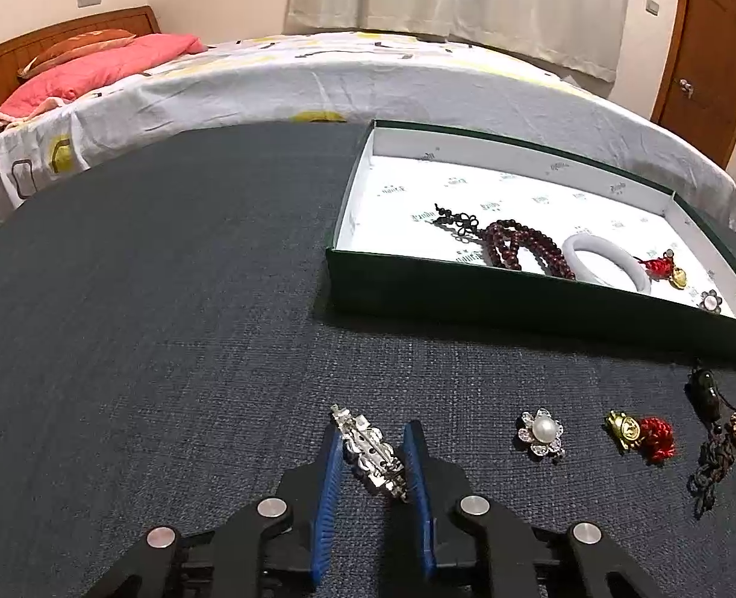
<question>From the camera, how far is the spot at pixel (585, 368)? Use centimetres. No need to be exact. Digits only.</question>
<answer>15</answer>
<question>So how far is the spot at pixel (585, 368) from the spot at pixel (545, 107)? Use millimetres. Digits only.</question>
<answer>473</answer>
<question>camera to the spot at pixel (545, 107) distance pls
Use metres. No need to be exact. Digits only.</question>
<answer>0.46</answer>
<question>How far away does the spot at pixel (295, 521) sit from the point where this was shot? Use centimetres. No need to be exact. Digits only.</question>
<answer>7</answer>
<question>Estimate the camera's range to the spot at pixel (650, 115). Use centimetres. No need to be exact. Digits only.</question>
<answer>151</answer>
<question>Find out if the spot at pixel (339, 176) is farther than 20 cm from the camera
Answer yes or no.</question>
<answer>yes</answer>
